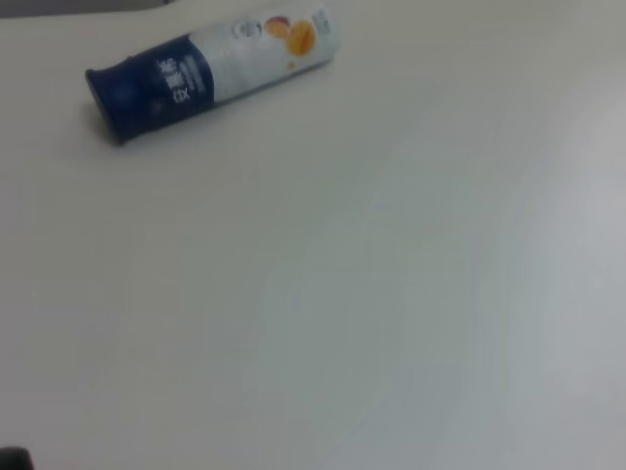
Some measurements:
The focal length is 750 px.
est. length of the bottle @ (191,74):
168 mm.
